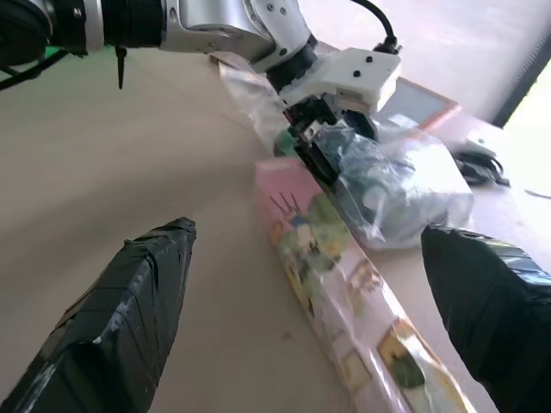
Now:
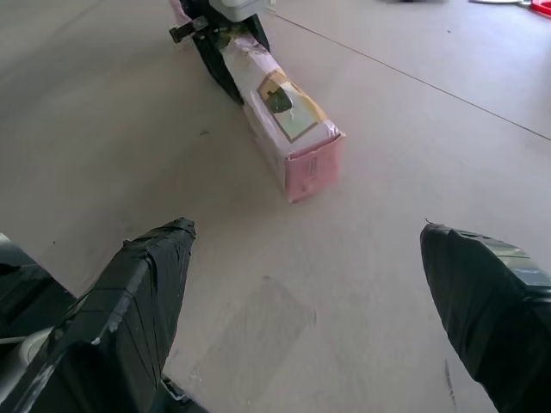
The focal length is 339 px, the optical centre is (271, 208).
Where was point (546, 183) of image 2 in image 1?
out of view
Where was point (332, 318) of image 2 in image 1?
out of view
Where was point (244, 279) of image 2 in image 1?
out of view
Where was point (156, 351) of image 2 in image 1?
on the gripper
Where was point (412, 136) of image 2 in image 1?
hidden
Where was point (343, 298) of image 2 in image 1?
out of view
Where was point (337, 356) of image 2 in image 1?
out of view
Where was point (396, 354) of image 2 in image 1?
out of view
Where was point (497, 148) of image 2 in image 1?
out of view
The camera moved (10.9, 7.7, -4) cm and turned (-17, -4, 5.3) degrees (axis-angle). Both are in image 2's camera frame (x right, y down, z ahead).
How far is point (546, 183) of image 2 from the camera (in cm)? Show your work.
In image 1: out of view, so can't triangulate
Estimated depth ≈ 27.9 cm
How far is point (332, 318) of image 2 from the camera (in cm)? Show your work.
In image 1: out of view, so can't triangulate
Estimated depth ≈ 22.5 cm
